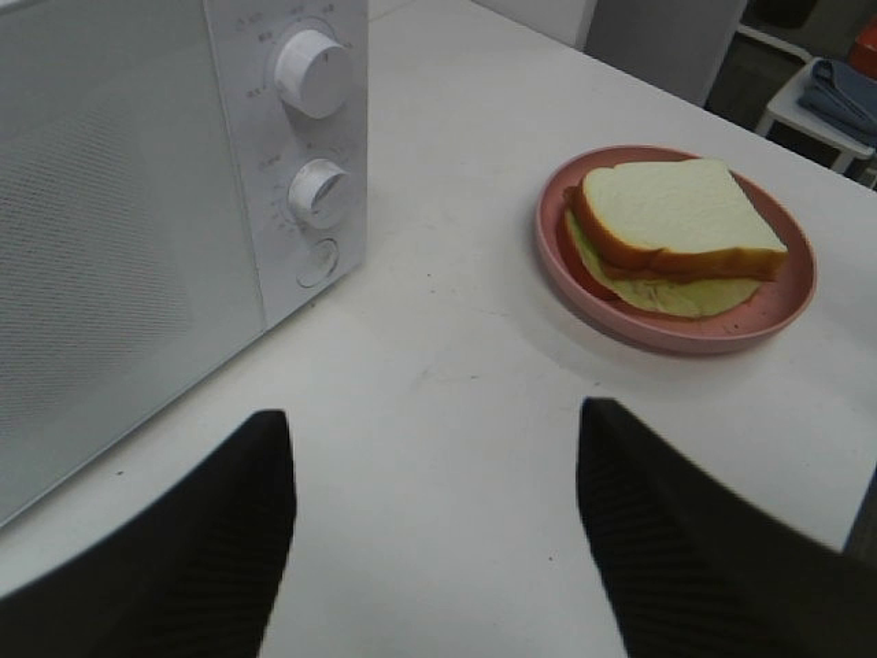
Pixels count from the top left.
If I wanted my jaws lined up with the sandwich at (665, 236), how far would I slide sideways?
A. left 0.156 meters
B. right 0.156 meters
B
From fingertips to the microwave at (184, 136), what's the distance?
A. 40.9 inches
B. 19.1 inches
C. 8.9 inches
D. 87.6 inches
C
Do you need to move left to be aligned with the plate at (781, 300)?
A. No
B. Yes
A
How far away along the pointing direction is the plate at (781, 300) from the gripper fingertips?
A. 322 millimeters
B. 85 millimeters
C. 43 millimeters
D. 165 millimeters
A
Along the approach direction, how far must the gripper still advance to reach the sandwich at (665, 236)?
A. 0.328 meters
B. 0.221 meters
A
